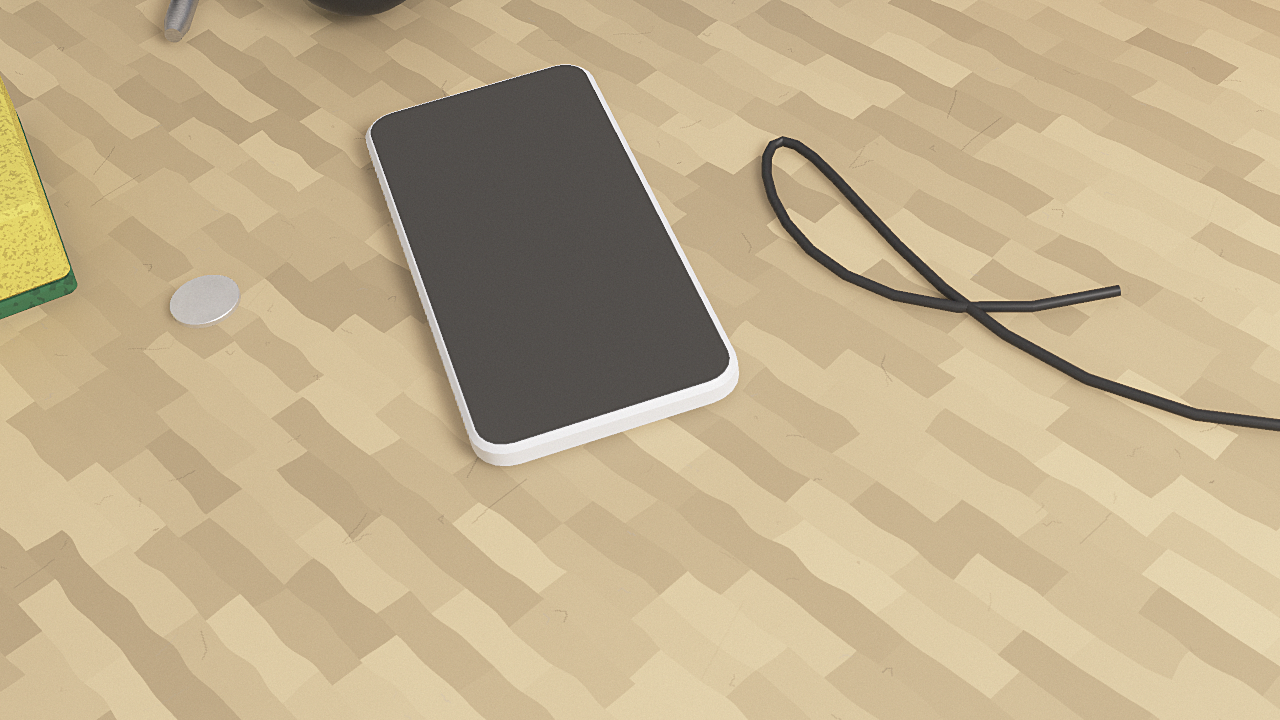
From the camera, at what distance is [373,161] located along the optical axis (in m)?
0.597

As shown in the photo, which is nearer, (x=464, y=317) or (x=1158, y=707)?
(x=1158, y=707)

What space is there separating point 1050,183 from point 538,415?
0.174m

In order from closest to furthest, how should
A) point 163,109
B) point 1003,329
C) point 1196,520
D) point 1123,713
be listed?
point 1123,713 < point 1196,520 < point 1003,329 < point 163,109

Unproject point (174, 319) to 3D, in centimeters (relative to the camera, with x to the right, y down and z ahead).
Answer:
(-14.0, -1.2, 56.5)

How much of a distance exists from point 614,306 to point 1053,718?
0.571 ft

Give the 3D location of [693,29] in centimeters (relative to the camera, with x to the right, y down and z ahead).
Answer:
(1.8, -11.2, 63.7)

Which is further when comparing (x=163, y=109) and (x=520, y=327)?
(x=163, y=109)

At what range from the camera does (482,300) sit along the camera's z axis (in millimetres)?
544

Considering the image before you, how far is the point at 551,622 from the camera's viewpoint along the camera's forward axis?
47.2 cm

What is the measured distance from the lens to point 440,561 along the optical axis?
0.489 m

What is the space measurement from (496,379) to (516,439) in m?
0.024

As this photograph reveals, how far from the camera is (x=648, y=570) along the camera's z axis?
0.479 metres

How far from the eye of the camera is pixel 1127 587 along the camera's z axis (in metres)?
0.459

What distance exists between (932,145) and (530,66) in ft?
0.463

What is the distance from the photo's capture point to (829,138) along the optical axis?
1.935 feet

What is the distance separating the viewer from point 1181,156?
56.5cm

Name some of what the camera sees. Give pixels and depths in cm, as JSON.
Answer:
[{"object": "coin", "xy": [205, 301], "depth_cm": 56.7}]
